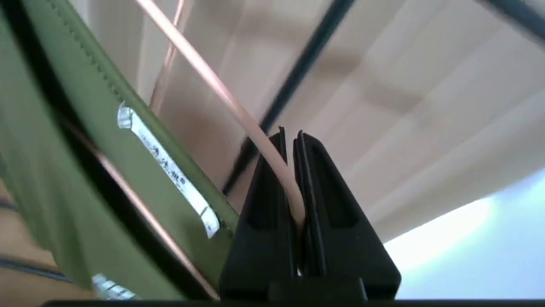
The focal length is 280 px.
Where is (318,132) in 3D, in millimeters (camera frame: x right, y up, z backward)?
(131, 64, -796)

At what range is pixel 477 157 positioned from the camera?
2.602ft

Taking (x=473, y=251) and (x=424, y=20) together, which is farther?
(x=473, y=251)

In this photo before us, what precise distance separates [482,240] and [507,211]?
0.108 meters

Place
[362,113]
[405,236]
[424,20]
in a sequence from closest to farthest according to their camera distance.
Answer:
1. [424,20]
2. [362,113]
3. [405,236]

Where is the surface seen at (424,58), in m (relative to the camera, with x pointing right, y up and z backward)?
(0.333, 0.212, -0.601)

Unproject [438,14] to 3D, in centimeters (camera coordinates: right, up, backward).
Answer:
(31.7, 26.7, -52.1)

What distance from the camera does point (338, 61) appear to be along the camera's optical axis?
0.609 metres

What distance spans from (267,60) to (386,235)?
84.5 centimetres

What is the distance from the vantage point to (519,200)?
72.7 cm

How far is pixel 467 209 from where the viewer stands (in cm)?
83.9

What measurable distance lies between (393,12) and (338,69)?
0.503 ft

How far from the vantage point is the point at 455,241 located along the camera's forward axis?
0.860m

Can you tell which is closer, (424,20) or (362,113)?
(424,20)

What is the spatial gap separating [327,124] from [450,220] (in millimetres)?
522

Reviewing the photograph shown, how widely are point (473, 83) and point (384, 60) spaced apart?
24.0 centimetres

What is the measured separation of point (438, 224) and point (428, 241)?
7.3cm

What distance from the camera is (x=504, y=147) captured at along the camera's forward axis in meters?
0.763

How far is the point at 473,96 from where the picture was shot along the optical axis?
68.0cm

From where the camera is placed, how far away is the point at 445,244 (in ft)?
2.899

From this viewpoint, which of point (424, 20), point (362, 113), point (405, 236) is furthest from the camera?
point (405, 236)

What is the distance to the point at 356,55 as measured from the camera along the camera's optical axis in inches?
23.50
